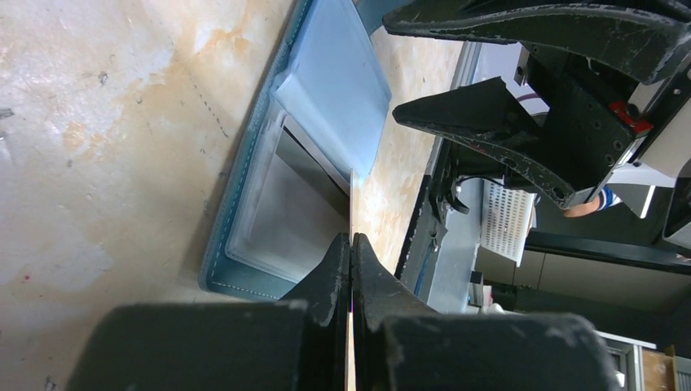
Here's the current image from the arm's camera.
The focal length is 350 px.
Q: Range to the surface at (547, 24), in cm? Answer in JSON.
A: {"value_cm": 14.1}
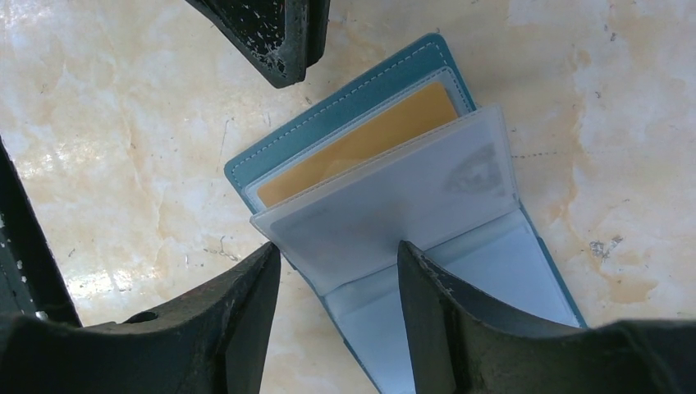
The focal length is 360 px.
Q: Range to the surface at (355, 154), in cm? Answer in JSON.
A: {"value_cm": 14.2}
